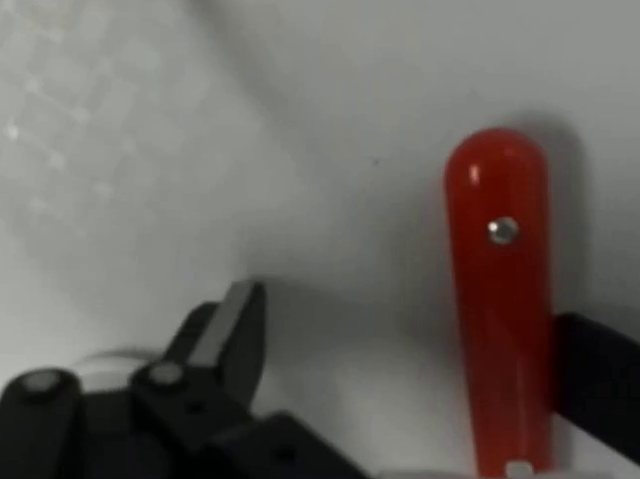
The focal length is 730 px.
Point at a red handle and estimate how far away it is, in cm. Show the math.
Location: (497, 169)
Opposite edges: (457, 304), (550, 301)
Apparent span = sqrt((550 - 457)^2 + (304 - 301)^2) = 93 px
Physical span ≈ 1.7 cm
Depth = focal length * physical span / apparent span = 730 * 1.7 / 93 = 13.3 cm
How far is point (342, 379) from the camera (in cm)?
16.4
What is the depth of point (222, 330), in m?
0.13
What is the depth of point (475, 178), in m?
0.13
